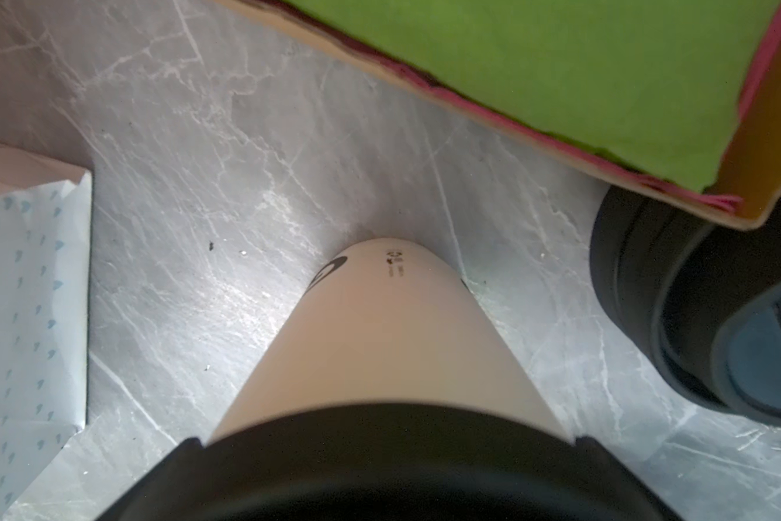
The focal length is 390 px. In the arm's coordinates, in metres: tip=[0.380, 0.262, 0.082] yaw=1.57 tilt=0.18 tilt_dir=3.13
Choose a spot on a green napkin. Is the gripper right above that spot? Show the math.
Green napkin: pixel (582, 8)
Going straight down, the gripper lands at: (391, 318)
Gap right in the picture ≈ 0.044 m
Gap up in the picture ≈ 0.098 m
Picture right, in the arm's axes = (cos(yaw), sin(yaw)) = (cos(1.57), sin(1.57)) = (0.001, 1.000)
Picture up, in the arm's axes = (-sin(yaw), cos(yaw)) = (-1.000, 0.001)
Move = gap right × picture right + gap up × picture up = 0.044 × (0.001, 1.000) + 0.098 × (-1.000, 0.001) = (-0.098, 0.044) m
Goal = tip + move = (0.380, 0.262) + (-0.098, 0.044) = (0.282, 0.306) m
Length of the move = √((-0.098)² + 0.044²) = 0.107 m
Lined up (within 0.02 m)? 0.107 ≥ 0.02, so no
